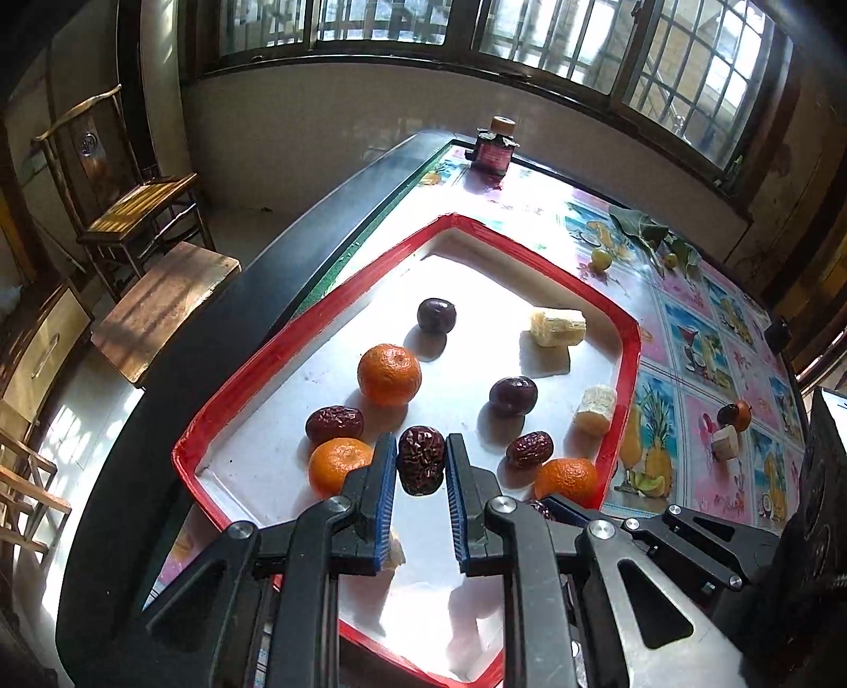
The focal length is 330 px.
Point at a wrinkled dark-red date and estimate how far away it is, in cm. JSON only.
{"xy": [421, 467], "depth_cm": 11.4}
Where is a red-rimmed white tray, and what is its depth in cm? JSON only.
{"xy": [617, 318], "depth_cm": 24.2}
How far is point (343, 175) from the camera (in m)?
1.21
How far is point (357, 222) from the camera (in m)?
0.29
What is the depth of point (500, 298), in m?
0.26
